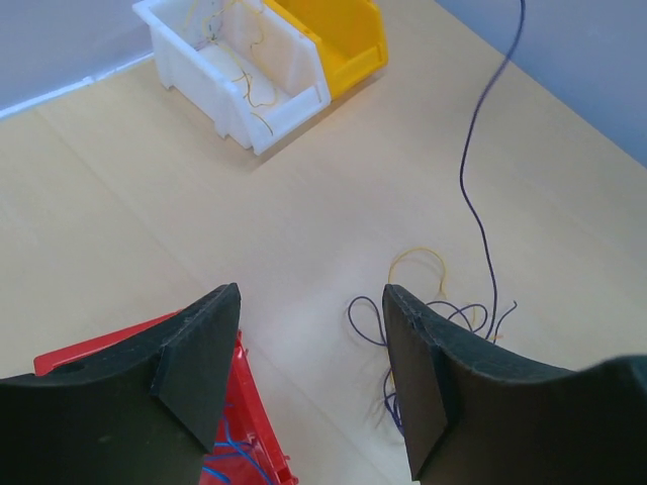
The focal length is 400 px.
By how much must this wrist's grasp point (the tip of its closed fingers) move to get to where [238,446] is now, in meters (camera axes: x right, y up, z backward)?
(-0.054, -0.118, -0.117)

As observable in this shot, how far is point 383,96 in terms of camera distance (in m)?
0.522

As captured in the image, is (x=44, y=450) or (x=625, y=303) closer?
(x=44, y=450)

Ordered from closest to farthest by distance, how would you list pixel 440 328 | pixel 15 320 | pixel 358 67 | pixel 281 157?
pixel 440 328 < pixel 15 320 < pixel 281 157 < pixel 358 67

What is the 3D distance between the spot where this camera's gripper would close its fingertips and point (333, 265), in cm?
24.9

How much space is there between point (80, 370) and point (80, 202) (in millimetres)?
352

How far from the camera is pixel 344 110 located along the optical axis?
1.621 feet

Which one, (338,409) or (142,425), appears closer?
(142,425)

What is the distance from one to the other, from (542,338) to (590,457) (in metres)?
0.440

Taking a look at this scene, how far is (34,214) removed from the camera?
1.149 feet

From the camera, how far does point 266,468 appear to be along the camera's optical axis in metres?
0.246

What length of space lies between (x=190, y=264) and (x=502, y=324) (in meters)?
0.323

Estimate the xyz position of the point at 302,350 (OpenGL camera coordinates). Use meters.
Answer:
(-0.021, -0.092, -0.355)

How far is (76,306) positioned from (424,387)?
33.2 cm

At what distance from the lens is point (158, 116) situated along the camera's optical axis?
1.397 feet

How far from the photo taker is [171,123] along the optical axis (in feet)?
1.397

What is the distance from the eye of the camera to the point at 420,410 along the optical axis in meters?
0.092

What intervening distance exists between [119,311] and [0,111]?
243 mm

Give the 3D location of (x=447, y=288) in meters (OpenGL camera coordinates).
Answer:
(0.128, -0.043, -0.418)

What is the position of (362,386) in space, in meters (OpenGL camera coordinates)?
(0.032, -0.124, -0.354)

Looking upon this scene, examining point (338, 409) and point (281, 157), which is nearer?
point (338, 409)

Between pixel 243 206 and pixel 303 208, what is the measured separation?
0.063 m

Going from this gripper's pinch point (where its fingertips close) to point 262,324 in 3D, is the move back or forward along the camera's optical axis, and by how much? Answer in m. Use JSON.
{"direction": "forward", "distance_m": 0.207}

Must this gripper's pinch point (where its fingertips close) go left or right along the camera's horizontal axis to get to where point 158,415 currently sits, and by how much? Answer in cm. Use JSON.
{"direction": "left", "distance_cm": 2.7}

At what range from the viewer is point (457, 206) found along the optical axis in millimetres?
470

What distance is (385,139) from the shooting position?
0.489 metres

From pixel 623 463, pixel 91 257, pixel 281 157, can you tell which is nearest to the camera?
pixel 623 463
